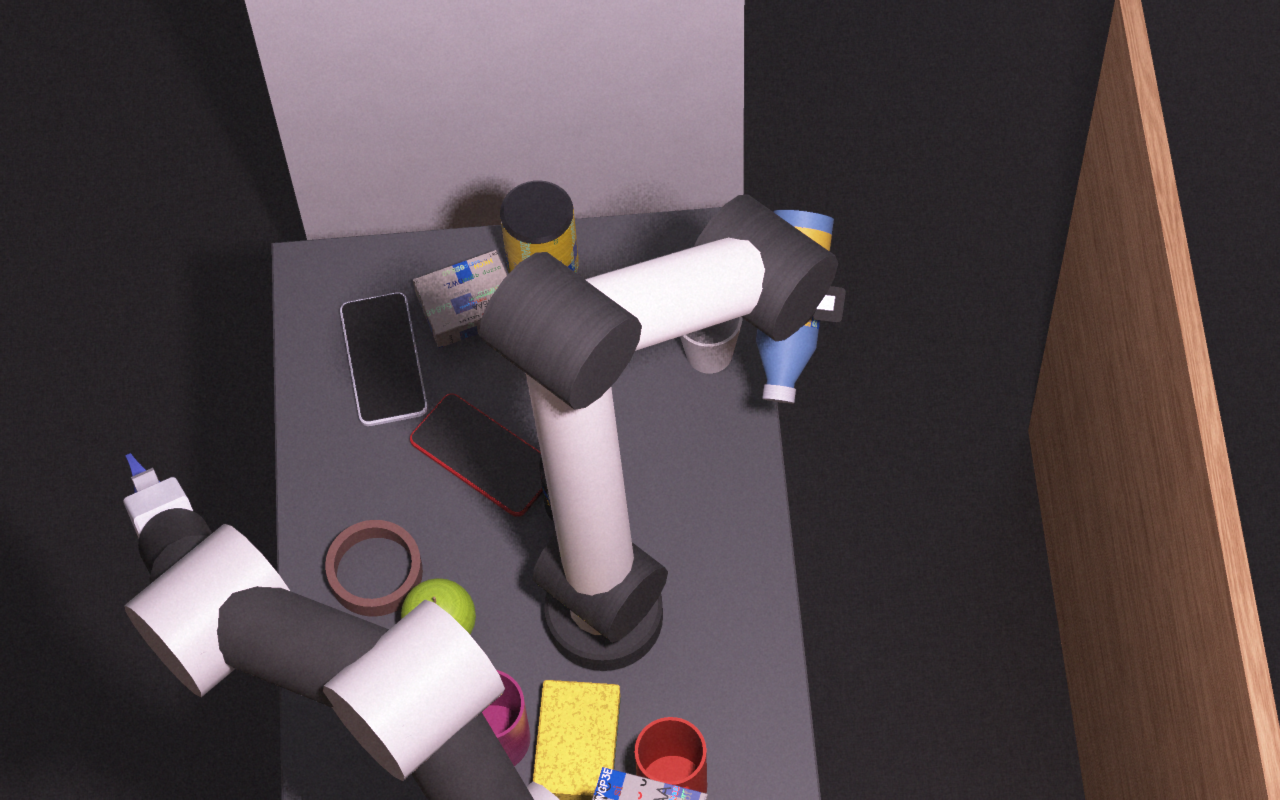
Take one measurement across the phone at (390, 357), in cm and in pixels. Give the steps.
Actual span: about 6.8 cm
Endpoints: (350, 365), (416, 353)
Span in pixels = sqrt((416 - 350)^2 + (365 - 353)^2) = 67 px
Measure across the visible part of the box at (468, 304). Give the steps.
Actual span: about 7.6 cm
Endpoints: (454, 265), (478, 333)
Span in pixels = sqrt((478 - 454)^2 + (333 - 265)^2) = 72 px
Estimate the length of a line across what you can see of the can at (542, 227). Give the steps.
Actual span: about 7.2 cm
Endpoints: (502, 231), (574, 224)
Span in pixels = sqrt((574 - 502)^2 + (231 - 224)^2) = 72 px
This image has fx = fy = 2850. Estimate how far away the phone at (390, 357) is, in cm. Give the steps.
Depth = focal length * actual span / span in pixels = 2850 * 6.8 / 67 = 289.3 cm
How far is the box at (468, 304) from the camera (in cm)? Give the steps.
Depth = focal length * actual span / span in pixels = 2850 * 7.6 / 72 = 300.8 cm
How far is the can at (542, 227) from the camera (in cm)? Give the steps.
Depth = focal length * actual span / span in pixels = 2850 * 7.2 / 72 = 285.0 cm
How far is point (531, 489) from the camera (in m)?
2.823
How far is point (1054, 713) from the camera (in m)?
3.350
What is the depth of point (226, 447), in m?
3.545
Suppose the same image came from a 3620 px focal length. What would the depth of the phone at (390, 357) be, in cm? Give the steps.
Depth = focal length * actual span / span in pixels = 3620 * 6.8 / 67 = 367.4 cm
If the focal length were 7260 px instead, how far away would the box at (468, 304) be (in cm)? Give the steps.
Depth = focal length * actual span / span in pixels = 7260 * 7.6 / 72 = 766.3 cm
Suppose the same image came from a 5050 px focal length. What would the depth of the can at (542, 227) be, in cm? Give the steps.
Depth = focal length * actual span / span in pixels = 5050 * 7.2 / 72 = 505.0 cm
